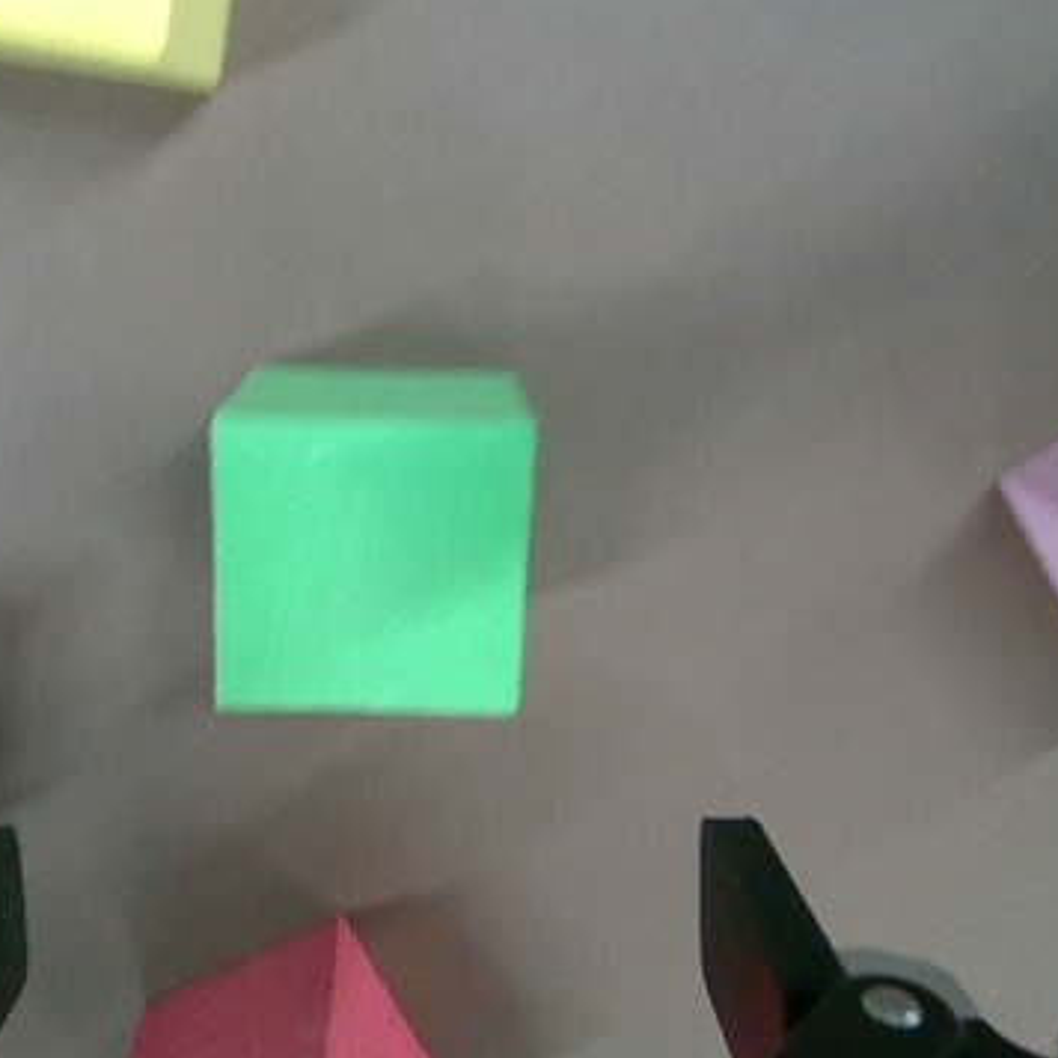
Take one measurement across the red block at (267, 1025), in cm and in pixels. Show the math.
Real span ≈ 7.0 cm
Edges: (141, 1025), (408, 1025)
Span in pixels = 408 − 141 = 267 px
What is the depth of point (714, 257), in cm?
27.3
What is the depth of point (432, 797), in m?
0.300
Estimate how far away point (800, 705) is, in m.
0.297
